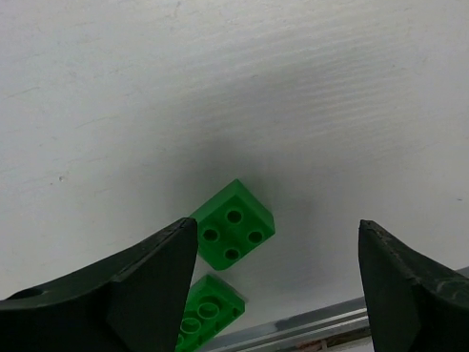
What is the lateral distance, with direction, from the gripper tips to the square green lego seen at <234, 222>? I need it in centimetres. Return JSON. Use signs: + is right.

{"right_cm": -2}

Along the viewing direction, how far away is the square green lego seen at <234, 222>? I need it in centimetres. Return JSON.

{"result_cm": 19}

